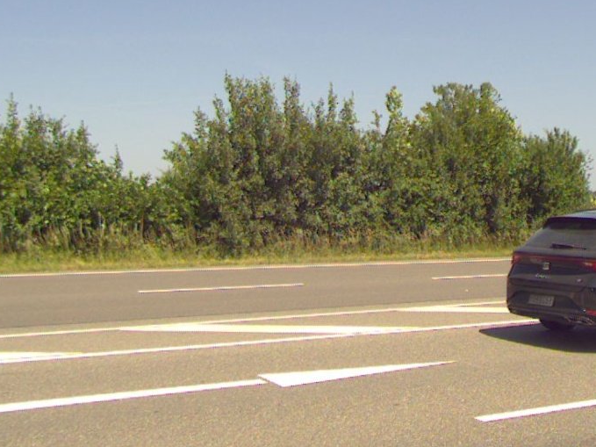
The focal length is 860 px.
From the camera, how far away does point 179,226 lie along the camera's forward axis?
73.0 ft

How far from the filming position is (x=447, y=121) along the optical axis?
2927 centimetres

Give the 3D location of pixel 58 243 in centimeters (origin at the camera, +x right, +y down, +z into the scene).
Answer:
(-575, 46, 2126)

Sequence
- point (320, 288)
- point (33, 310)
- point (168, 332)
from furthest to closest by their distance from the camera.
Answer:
point (320, 288) → point (33, 310) → point (168, 332)

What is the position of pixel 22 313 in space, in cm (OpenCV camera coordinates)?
(-333, 104, 1073)

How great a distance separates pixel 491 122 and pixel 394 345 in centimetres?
1992

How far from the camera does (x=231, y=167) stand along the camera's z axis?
23199 millimetres

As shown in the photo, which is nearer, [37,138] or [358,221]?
[37,138]

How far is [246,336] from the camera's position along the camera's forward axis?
359 inches

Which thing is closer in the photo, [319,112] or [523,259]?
[523,259]

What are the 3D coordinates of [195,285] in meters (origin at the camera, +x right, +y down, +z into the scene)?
(-1.60, 0.94, 13.84)

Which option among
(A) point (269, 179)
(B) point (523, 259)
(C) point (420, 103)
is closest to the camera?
(B) point (523, 259)

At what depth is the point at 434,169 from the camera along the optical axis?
26.1 m

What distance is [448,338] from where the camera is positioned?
29.5 ft

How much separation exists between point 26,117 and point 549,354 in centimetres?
1674

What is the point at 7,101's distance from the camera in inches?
896

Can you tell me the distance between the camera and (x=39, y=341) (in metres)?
8.77

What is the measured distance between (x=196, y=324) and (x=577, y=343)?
4.18m

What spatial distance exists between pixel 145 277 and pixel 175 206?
778 cm

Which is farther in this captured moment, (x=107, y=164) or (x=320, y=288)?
(x=107, y=164)

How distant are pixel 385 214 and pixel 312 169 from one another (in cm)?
270

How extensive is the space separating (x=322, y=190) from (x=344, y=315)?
13413 mm

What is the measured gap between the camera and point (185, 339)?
888 cm
